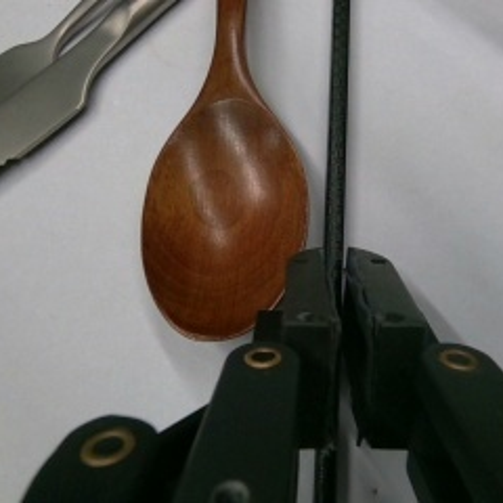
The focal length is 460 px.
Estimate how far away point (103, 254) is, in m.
0.121
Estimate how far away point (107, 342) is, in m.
0.111
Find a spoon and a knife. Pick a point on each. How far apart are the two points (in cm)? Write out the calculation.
Spoon: pixel (225, 200), depth: about 11.6 cm
Knife: pixel (28, 118), depth: about 13.6 cm
Difference across the image: about 6.8 cm
Depth difference = 13.6 - 11.6 = 2.0 cm
Total distance = sqrt(difference across the image^2 + depth difference^2) = sqrt(6.8^2 + 2.0^2) = 7.1 cm
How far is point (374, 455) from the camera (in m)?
0.080
